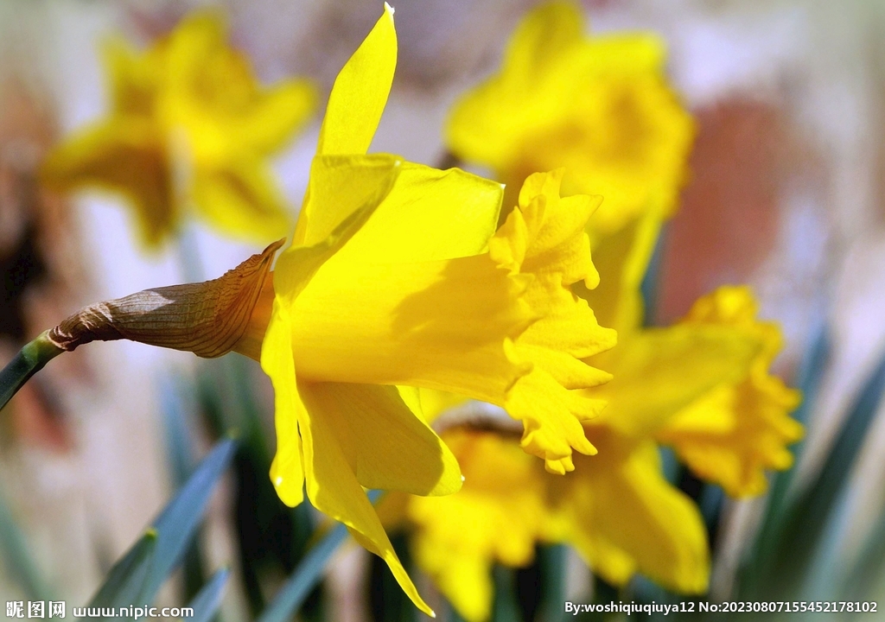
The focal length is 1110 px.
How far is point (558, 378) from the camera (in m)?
0.175
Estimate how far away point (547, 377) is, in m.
0.174
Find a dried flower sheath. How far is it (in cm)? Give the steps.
Pixel: (178, 313)
Endpoints: (48, 339), (271, 293)
Span in the image = √((271 - 48)² + (339 - 293)²) = 228 px
Physical span ≈ 3.4 cm
Distance from the camera = focal length · physical span / span in the image = 1110 · 3.4 / 228 = 16.6 cm
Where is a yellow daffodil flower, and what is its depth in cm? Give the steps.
Pixel: (392, 314)
Endpoints: (29, 350), (595, 283)
Span in the image = √((595 - 29)² + (350 - 283)²) = 570 px
Physical span ≈ 9.0 cm
Distance from the camera = focal length · physical span / span in the image = 1110 · 9.0 / 570 = 17.5 cm
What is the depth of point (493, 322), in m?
0.171
